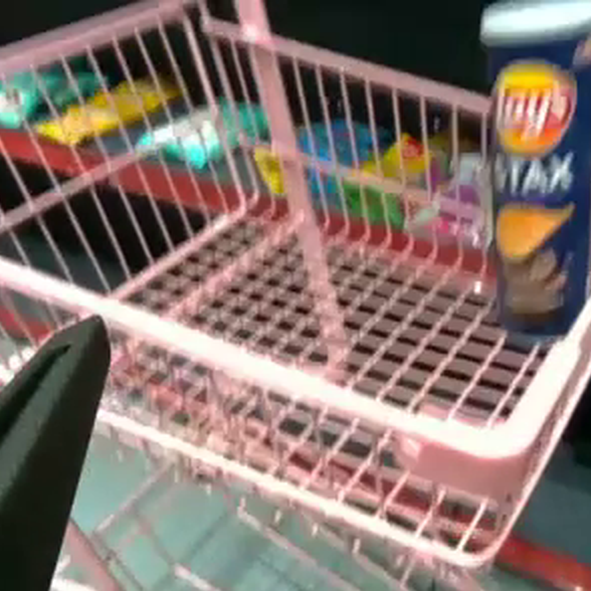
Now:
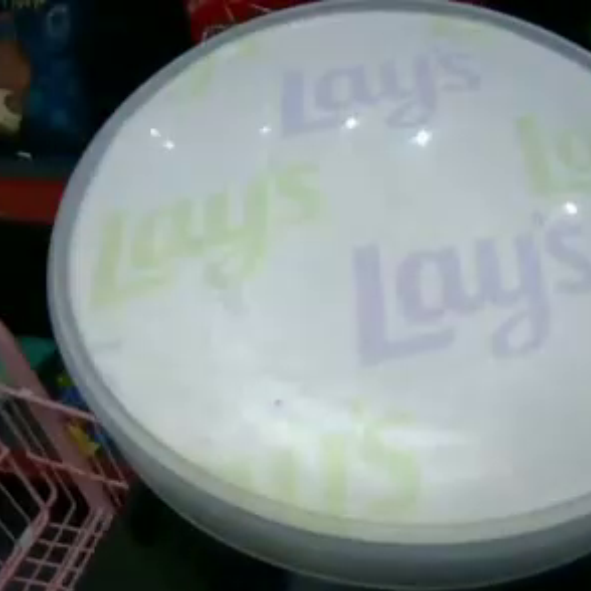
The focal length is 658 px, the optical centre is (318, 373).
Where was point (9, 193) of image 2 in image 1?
out of view
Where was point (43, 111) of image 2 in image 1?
out of view
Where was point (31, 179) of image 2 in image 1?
out of view
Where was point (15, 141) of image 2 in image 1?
out of view
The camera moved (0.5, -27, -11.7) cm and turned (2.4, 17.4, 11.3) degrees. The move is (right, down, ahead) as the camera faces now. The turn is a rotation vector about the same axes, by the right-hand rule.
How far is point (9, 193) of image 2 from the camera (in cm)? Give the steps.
Match in image 1: out of view, so can't triangulate
Estimated depth ≈ 66.2 cm
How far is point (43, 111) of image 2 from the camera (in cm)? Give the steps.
Match in image 1: out of view, so can't triangulate
Estimated depth ≈ 66.3 cm
